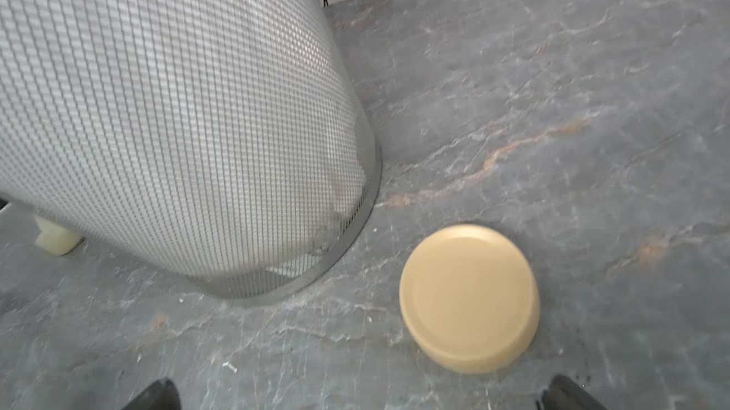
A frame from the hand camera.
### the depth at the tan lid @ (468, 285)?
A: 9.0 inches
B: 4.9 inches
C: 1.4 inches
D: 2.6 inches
A

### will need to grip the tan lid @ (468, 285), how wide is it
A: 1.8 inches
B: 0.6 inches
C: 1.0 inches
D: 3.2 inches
D

